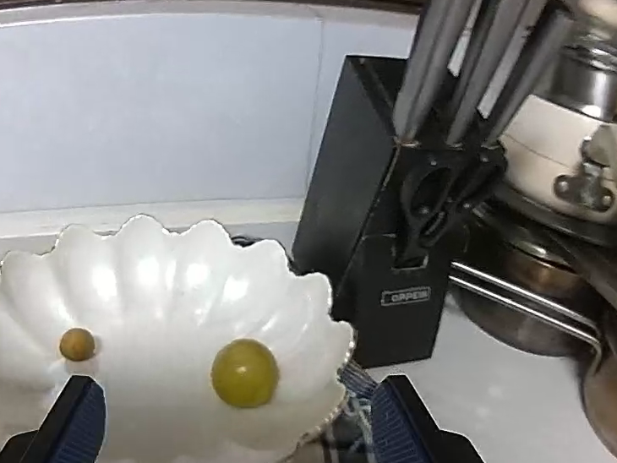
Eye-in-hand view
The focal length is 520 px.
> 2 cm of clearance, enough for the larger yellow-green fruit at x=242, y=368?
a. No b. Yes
a
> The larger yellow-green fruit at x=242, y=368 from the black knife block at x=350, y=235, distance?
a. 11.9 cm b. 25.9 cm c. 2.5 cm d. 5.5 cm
a
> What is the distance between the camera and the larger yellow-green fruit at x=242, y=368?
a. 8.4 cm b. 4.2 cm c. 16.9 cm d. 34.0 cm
d
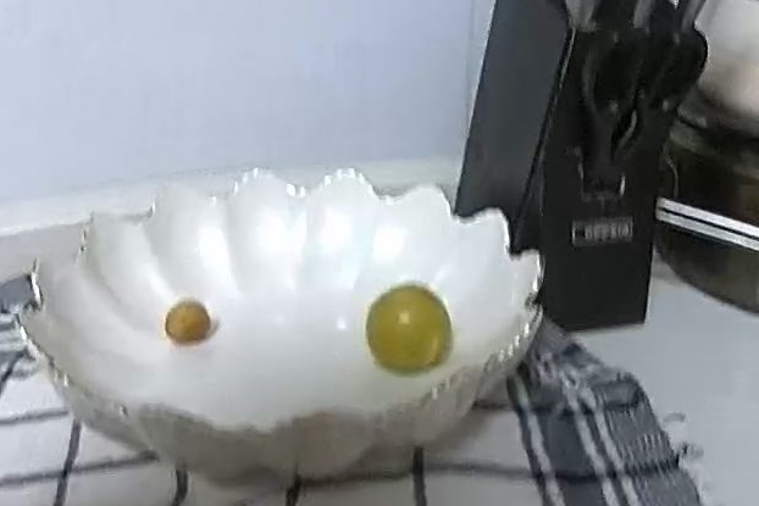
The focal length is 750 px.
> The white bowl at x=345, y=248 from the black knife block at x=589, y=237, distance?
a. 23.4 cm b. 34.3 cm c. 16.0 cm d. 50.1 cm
c
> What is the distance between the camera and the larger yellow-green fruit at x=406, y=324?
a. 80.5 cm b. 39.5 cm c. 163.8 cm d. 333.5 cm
b
